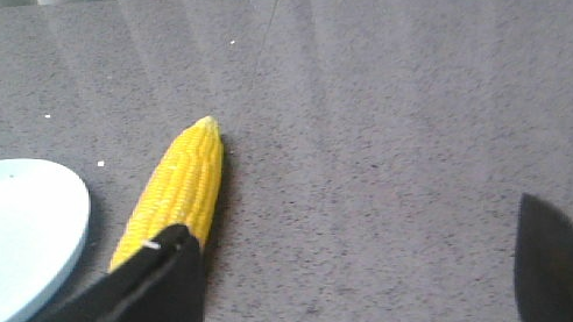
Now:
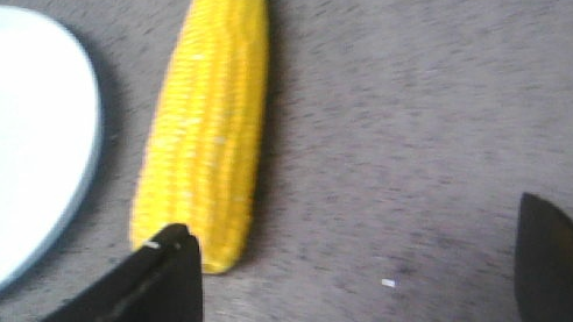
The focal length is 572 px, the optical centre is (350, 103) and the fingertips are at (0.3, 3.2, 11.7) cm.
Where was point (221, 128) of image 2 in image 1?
[184, 207]
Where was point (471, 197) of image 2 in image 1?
[362, 261]
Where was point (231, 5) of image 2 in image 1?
[199, 141]
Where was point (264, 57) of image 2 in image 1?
[219, 179]
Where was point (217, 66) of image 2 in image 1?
[185, 172]
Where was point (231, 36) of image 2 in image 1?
[197, 157]
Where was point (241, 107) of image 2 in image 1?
[199, 199]
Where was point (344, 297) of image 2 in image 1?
out of view
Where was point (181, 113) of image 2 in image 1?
[156, 197]
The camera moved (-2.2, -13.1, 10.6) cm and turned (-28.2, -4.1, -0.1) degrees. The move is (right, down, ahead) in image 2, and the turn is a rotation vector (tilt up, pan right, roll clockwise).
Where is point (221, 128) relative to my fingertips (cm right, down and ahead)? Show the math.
In image 1: (184, 207)
Lens distortion: small
With the camera's turn undone = (184, 207) rotated by (28.2, 4.1, 0.1) degrees = (224, -81)
Parallax in y = -81 - 128 = -209 px
Pixels from centre = -81 - 103 = -184 px
Depth = (focal length * move down - pixels from centre * move ahead) / parallax = (572 * (-13.1) - (-184) * 10.6) / (-209) = (-7493.2 - (-1950.4)) / (-209) = -5542.8 / (-209) = 26.5 cm
Right of the camera = (x - centre x) * depth / focal length = (221 - 350) * 26.5 / 572 = -6.0 cm
Down from the camera = (y - centre y) * depth / focal length = (128 - 103) * 26.5 / 572 = 1.2 cm
Offset = (right, down, depth) - fingertips = (-6.0, 1.2, 26.5) - (0.3, 3.2, 11.7) = (-6.3, -2.0, 14.8) cm
Would the fingertips close on that exact spot? no
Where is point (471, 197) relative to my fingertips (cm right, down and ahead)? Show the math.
In image 1: (362, 261)
Lens distortion: small
With the camera's turn undone = (362, 261) rotated by (28.2, 4.1, 0.1) degrees = (404, -27)
Parallax in y = -27 - 197 = -224 px
Pixels from centre = -27 - 103 = -130 px
Depth = (focal length * move down - pixels from centre * move ahead) / parallax = (572 * (-13.1) - (-130) * 10.6) / (-224) = (-7493.2 - (-1378)) / (-224) = -6115.2 / (-224) = 27.3 cm
Right of the camera = (x - centre x) * depth / focal length = (471 - 350) * 27.3 / 572 = 5.8 cm
Down from the camera = (y - centre y) * depth / focal length = (197 - 103) * 27.3 / 572 = 4.5 cm
Offset = (right, down, depth) - fingertips = (5.8, 4.5, 27.3) - (0.3, 3.2, 11.7) = (5.5, 1.3, 15.6) cm
Would the fingertips close on that exact spot? no
